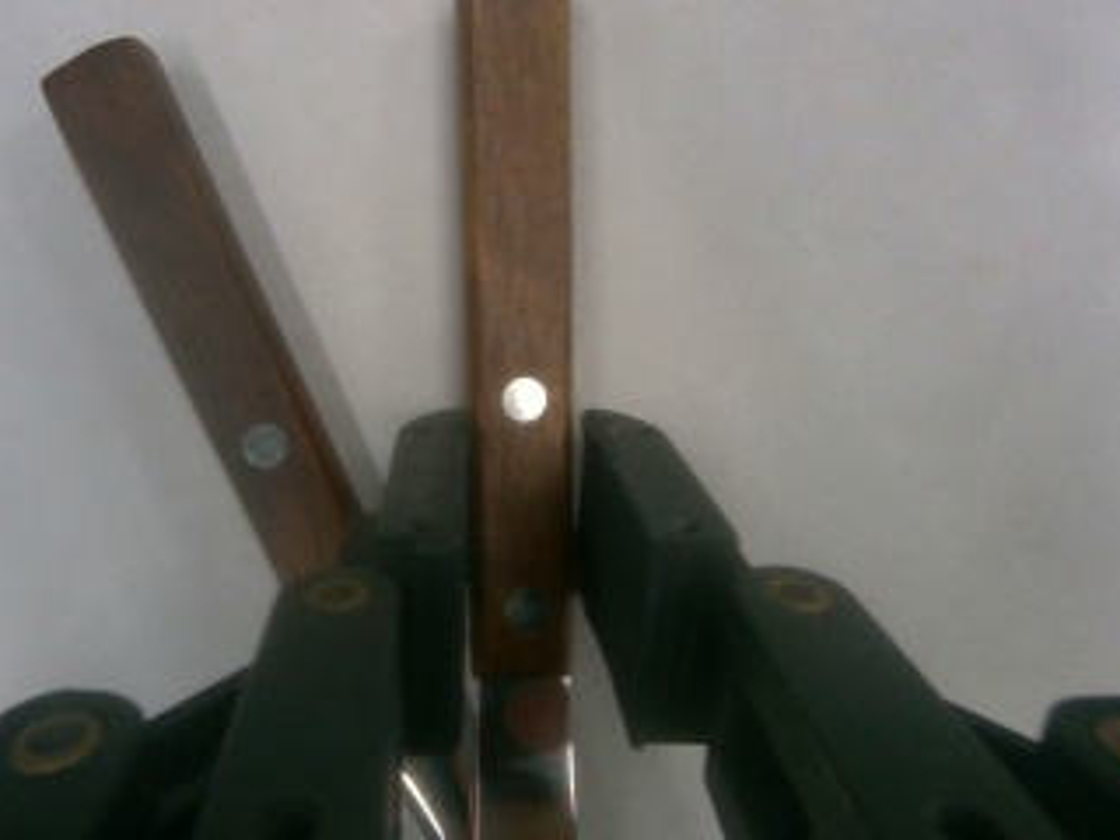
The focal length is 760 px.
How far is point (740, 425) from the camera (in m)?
0.113
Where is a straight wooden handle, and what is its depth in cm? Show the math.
Position in the image: (110, 96)
Edges: (160, 330), (258, 283)
Size in the image = √((258 − 160)² + (330 − 283)²) = 109 px
True size ≈ 1.5 cm
Distance from the camera = focal length × true size / size in the image = 760 × 1.5 / 109 = 10.5 cm
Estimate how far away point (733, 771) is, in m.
0.067
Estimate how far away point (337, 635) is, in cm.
6.2
